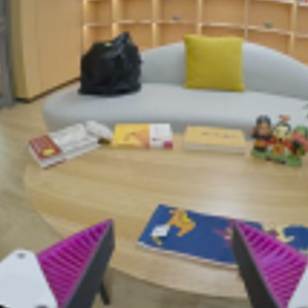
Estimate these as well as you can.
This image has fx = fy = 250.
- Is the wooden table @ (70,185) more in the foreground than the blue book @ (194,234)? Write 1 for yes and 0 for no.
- 0
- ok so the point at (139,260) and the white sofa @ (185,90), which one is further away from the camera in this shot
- the white sofa @ (185,90)
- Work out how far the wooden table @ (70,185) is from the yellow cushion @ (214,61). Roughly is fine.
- roughly 1.28 m
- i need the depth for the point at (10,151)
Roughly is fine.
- roughly 1.67 m
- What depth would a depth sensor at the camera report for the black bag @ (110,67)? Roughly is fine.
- roughly 1.34 m
